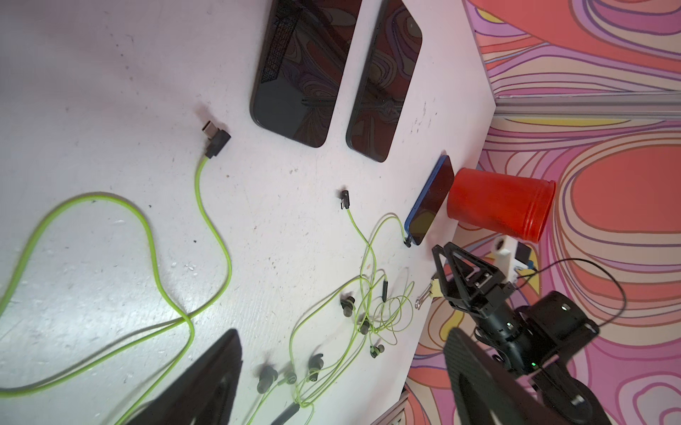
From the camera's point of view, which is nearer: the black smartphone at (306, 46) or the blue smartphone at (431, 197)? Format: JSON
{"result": "black smartphone"}
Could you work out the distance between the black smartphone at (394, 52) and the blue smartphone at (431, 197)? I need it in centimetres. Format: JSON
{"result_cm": 23.1}
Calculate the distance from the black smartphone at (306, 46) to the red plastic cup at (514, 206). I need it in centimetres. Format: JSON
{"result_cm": 40.8}
